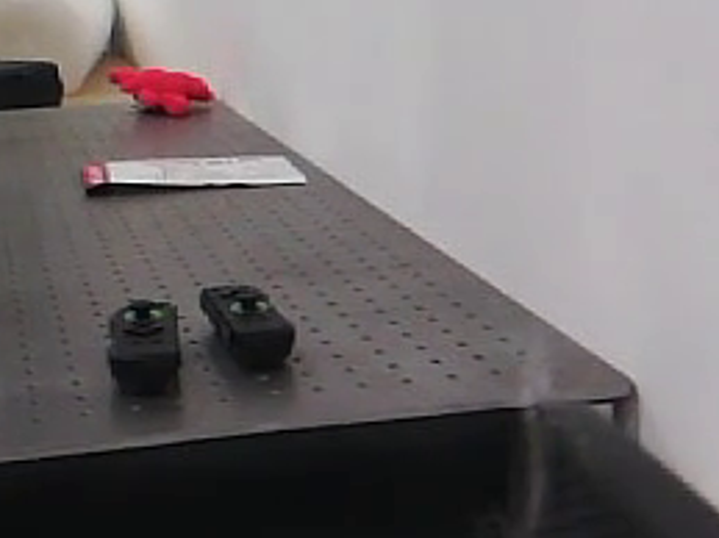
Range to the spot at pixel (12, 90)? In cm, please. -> 190.5 centimeters
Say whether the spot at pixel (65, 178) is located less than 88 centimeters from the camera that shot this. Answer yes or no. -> no
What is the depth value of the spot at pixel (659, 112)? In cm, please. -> 68.8 centimeters
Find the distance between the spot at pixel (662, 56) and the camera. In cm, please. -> 67.9 centimeters
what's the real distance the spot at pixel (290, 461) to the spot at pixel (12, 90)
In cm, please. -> 135.0 centimeters
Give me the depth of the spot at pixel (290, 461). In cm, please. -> 68.6 centimeters
